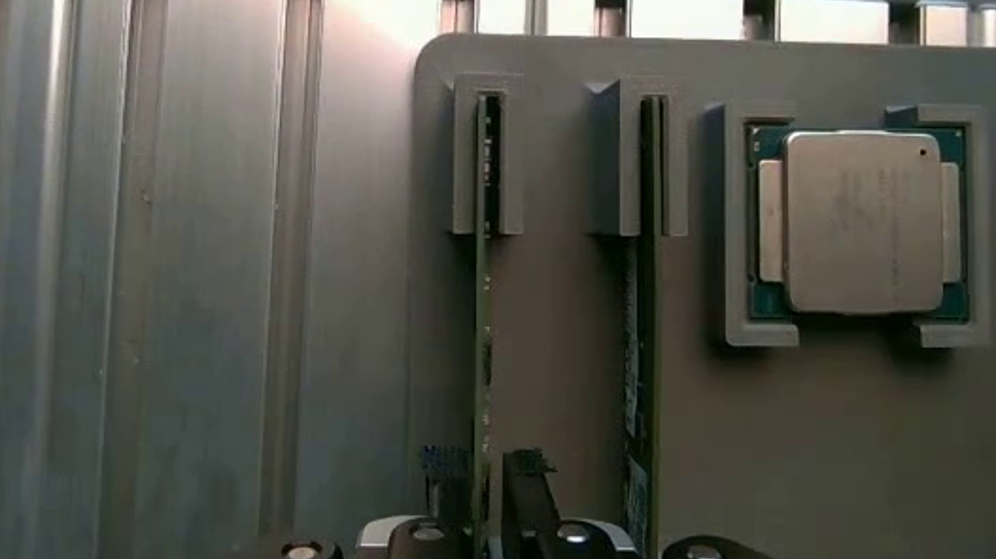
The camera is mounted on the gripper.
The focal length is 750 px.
From this photo, how wide is the small square silver processor chip, in inches? Answer: Approx. 1.5 in
If I'm looking through this camera, how far away is the small square silver processor chip, in inches? Answer: Approx. 6.8 in
